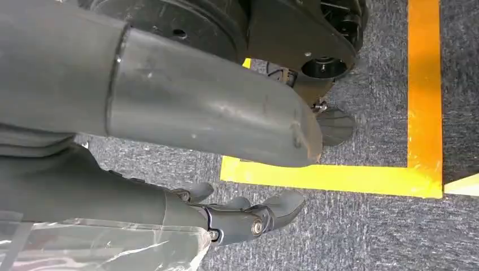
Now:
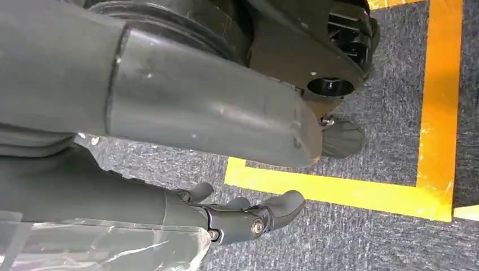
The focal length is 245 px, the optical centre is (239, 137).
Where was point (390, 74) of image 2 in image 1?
[375, 61]
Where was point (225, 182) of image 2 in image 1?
[221, 178]
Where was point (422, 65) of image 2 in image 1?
[405, 50]
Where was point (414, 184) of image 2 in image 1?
[405, 165]
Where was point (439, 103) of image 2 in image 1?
[423, 85]
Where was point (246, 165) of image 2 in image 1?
[241, 160]
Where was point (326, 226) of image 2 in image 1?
[324, 213]
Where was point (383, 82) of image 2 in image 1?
[369, 69]
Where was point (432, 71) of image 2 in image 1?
[415, 56]
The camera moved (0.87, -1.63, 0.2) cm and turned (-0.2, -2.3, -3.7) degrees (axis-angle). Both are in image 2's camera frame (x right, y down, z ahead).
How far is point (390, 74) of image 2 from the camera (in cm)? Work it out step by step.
In image 1: (375, 61)
Lens distortion: small
With the camera's turn undone = (375, 61) rotated by (0.2, 2.3, 3.7) degrees = (393, 68)
Parallax in y = 68 - 74 = -6 px, too small to triangulate
Depth ≈ 58.9 cm
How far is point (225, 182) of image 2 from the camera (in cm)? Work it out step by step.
In image 1: (221, 178)
Lens distortion: small
With the camera's turn undone = (221, 178) rotated by (0.2, 2.3, 3.7) degrees = (228, 176)
Parallax in y = 176 - 182 = -6 px, too small to triangulate
Depth ≈ 71.0 cm
